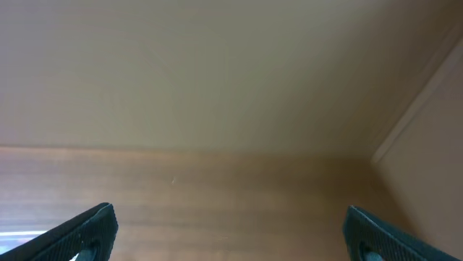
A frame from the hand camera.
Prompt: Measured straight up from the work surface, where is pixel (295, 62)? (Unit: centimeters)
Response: roughly 29.2 centimeters

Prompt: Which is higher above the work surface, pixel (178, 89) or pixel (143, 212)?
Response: pixel (178, 89)

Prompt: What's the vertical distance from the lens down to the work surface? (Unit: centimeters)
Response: roughly 51.5 centimeters

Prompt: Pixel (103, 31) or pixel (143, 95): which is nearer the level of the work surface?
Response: pixel (143, 95)

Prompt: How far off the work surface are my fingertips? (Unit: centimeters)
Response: roughly 42.6 centimeters

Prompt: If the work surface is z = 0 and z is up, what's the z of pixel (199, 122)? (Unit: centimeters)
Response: roughly 11.2 centimeters

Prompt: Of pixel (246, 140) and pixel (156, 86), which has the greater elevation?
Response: pixel (156, 86)

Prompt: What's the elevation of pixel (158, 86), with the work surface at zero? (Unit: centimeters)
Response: roughly 21.8 centimeters

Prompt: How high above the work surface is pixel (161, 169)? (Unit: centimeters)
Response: roughly 0.0 centimeters

